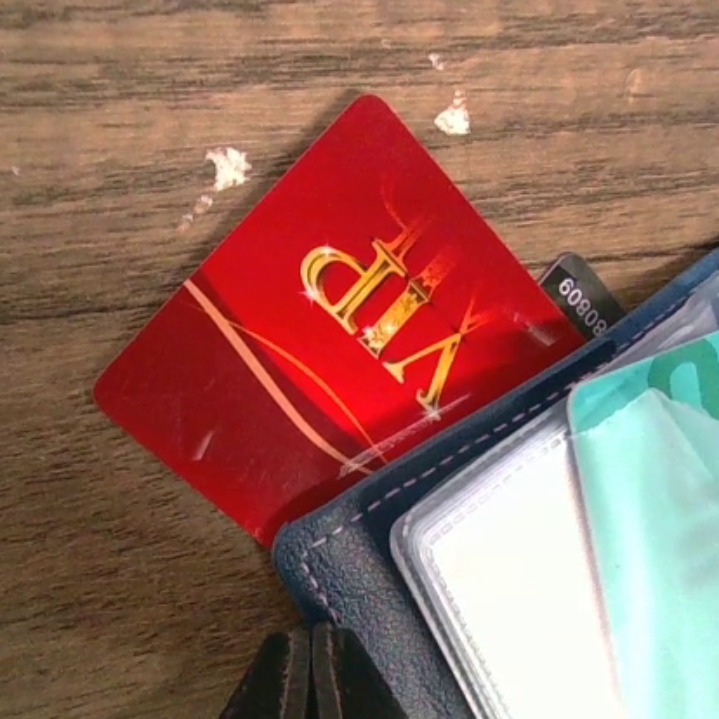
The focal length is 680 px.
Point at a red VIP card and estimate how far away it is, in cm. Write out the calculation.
Location: (363, 313)
Endpoints: (174, 469), (477, 214)
Span in pixels = sqrt((477 - 174)^2 + (469 - 214)^2) = 396 px
Actual span ≈ 5.5 cm
Distance = focal length * actual span / span in pixels = 680 * 5.5 / 396 = 9.4 cm
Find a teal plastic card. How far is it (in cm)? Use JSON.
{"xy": [714, 461], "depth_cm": 9.8}
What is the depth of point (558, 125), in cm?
9.9
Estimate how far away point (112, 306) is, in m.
0.08
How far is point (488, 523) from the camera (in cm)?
8.8
